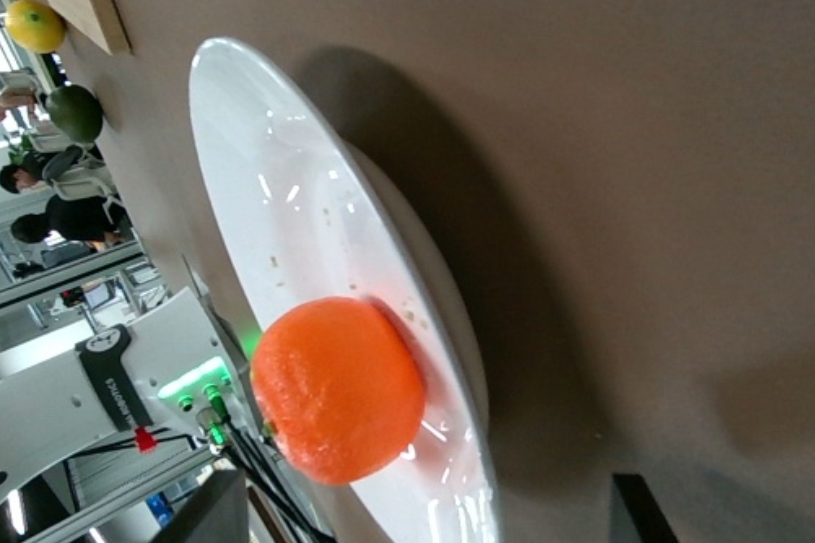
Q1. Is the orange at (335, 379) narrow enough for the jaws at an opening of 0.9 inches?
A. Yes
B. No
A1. B.

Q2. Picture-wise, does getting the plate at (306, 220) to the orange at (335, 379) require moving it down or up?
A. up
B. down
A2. B.

